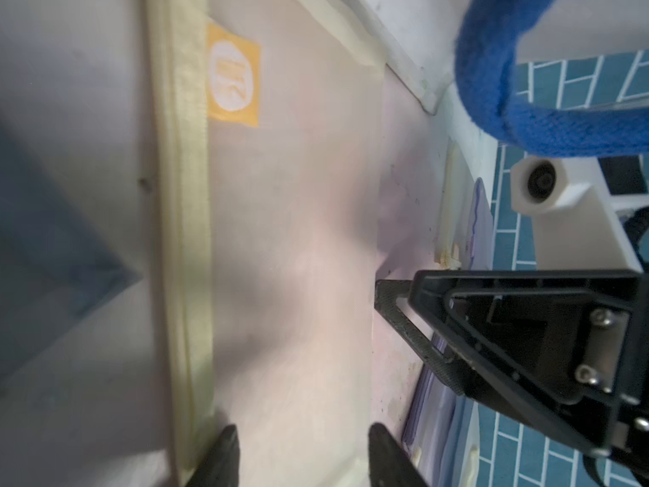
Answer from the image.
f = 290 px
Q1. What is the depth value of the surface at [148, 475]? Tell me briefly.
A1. Estimated at 6.9 cm.

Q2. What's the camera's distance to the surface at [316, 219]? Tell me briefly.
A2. The depth is 11.8 cm.

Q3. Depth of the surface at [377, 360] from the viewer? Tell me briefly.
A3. 18.4 cm from the camera.

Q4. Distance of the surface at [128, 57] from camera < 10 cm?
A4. yes

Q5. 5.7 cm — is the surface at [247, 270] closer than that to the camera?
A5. no

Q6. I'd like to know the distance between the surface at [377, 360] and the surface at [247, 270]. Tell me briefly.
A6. Approximately 12.6 cm.

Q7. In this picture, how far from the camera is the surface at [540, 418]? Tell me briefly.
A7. The camera is 10.7 cm from the surface at [540, 418].

